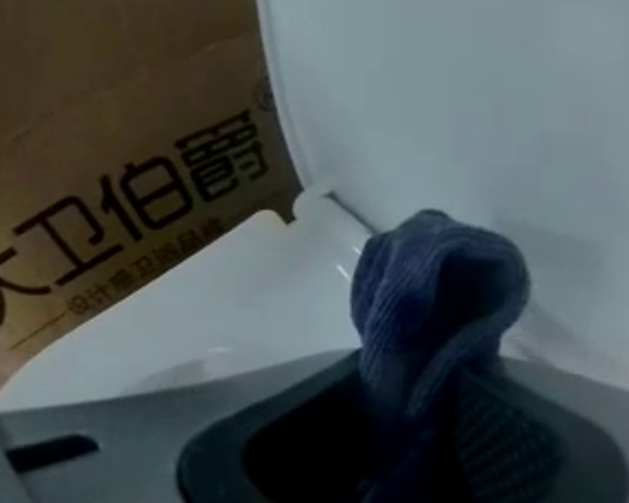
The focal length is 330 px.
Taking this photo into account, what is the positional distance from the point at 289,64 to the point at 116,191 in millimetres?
221

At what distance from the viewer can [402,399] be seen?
91 millimetres

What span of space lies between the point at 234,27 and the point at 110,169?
17.1 cm

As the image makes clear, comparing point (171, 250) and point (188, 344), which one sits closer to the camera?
point (188, 344)

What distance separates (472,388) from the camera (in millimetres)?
80

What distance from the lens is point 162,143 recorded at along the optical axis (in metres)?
0.307

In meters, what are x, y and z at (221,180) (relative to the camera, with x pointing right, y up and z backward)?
(-0.102, 0.074, -0.360)

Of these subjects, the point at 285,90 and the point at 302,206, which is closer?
the point at 285,90

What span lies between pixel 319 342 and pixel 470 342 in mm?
138

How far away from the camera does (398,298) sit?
8.9 cm

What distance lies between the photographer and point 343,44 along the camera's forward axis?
0.455 ft

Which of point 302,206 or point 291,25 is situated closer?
point 291,25

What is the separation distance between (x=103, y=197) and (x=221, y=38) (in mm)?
184

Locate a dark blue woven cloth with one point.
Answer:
(437,289)

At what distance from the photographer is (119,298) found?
37.7 cm

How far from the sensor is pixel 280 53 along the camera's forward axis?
18.7 cm

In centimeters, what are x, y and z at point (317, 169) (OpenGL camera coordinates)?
(0.1, 6.4, -25.9)

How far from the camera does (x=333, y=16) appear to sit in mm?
131
